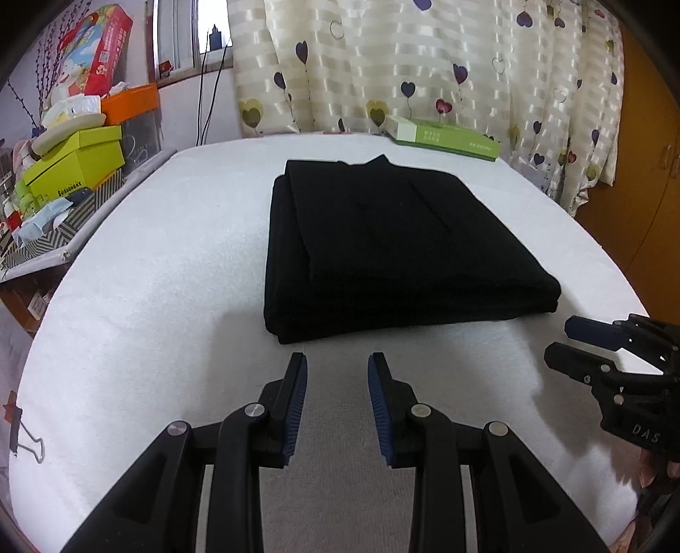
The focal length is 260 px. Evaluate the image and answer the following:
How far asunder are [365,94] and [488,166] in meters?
0.355

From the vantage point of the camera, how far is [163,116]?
0.489 m

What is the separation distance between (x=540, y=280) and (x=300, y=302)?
16.5 centimetres

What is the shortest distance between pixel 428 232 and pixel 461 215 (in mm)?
56

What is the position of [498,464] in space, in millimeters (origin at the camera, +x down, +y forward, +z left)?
(47, 49, -44)

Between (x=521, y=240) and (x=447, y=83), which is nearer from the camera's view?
(x=521, y=240)

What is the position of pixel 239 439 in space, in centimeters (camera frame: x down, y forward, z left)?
(4.1, 6.2, 2.7)

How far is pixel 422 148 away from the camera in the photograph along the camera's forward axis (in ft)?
1.450

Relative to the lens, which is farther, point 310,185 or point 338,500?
point 310,185

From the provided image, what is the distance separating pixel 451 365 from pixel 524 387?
5.5 cm

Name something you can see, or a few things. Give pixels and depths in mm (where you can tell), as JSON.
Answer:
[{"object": "folded pants", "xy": [395, 251]}, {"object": "bench", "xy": [161, 272], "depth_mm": 182}]

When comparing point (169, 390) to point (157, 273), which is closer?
point (169, 390)

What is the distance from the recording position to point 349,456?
10.5 centimetres

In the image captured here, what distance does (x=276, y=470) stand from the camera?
98mm

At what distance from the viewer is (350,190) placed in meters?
0.211

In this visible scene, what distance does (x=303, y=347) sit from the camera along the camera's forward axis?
145mm

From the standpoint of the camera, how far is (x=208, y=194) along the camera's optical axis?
0.908 ft

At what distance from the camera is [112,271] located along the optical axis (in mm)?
183
